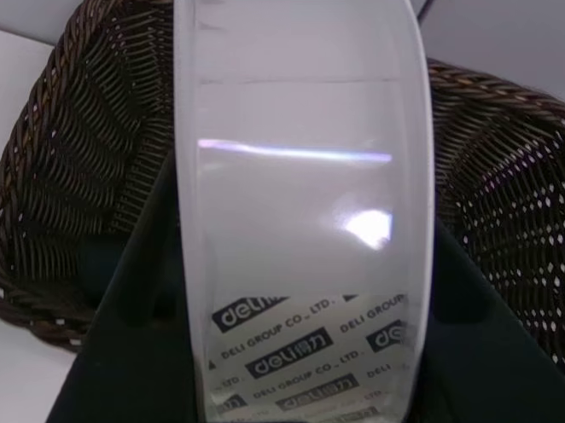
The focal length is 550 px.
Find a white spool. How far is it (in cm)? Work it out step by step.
Location: (302, 86)
Endpoints: (180, 208), (433, 203)
Span in the image = sqrt((433 - 180)^2 + (208 - 203)^2) = 253 px
Actual span: about 3.5 cm
Depth = focal length * actual span / span in the image = 550 * 3.5 / 253 = 7.6 cm
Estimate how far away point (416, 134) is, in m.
0.08
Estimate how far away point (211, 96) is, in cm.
7.9
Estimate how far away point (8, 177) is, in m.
0.27
